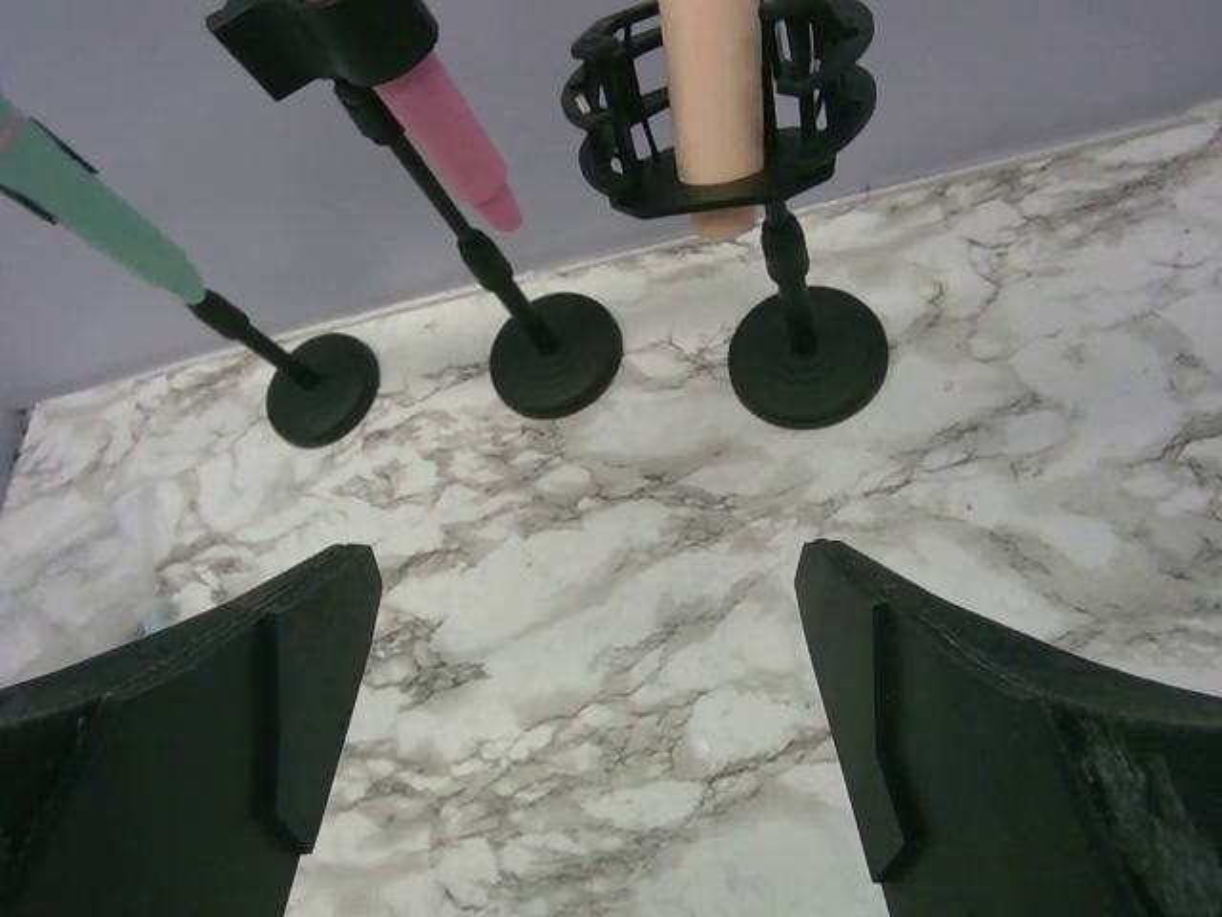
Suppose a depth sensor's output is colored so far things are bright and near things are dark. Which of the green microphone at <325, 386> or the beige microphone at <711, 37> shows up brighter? the green microphone
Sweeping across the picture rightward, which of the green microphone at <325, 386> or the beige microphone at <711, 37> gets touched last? the beige microphone
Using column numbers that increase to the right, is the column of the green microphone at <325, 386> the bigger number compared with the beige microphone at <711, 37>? no
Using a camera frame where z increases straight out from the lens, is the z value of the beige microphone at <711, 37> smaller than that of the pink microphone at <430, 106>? yes
